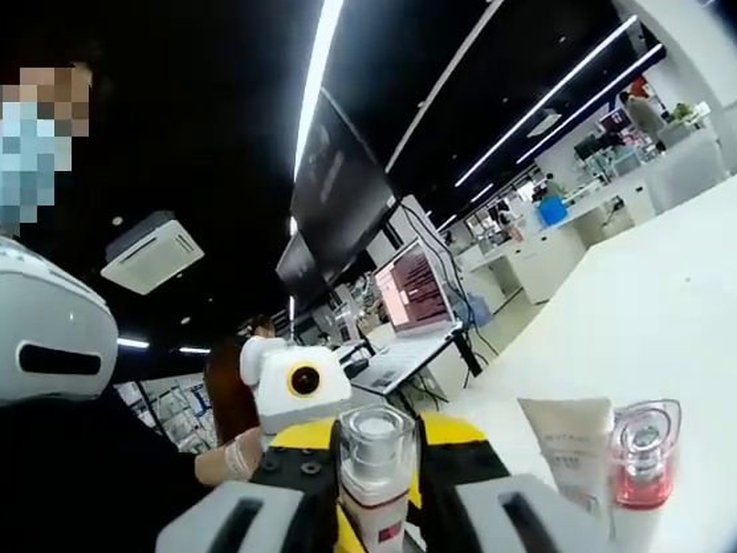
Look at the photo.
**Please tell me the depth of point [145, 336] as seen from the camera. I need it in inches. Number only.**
142

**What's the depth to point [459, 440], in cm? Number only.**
8

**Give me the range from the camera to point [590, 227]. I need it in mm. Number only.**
2304

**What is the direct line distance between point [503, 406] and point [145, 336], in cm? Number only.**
528

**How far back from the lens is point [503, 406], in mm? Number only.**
418

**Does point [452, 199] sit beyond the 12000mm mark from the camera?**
no

